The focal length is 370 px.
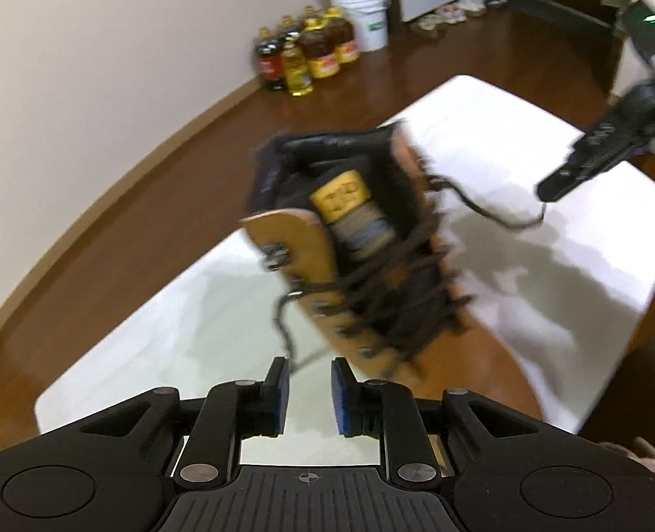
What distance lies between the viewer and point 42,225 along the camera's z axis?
1318mm

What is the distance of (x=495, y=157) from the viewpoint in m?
0.43

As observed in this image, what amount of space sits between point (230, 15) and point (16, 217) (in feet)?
4.42

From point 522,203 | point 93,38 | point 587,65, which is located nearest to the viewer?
point 522,203

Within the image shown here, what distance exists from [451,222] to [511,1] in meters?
3.03

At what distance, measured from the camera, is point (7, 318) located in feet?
4.40

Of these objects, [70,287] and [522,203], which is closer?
[522,203]

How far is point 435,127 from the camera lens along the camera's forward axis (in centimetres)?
47.9

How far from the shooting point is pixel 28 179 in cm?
115.6

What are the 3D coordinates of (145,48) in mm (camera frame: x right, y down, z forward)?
(-757, -935, 1237)

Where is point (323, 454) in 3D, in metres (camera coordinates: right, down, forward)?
(-0.002, 0.164, 0.294)

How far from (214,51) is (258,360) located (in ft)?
5.43

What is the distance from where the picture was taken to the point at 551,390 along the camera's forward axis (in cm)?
28.4

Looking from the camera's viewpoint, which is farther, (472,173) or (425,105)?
(425,105)

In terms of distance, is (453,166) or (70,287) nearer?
(453,166)

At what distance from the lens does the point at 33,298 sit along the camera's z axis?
1345 millimetres

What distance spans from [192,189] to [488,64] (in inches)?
64.34

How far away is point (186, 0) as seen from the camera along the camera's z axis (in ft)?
3.99

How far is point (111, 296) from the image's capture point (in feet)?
4.12

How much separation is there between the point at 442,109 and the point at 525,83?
1500 millimetres

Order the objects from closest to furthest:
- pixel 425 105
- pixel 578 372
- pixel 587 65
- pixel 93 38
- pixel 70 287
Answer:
pixel 578 372 → pixel 425 105 → pixel 93 38 → pixel 70 287 → pixel 587 65

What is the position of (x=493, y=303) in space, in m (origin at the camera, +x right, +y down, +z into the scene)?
(0.164, 0.036, 0.339)

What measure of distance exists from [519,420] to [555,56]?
8.131ft
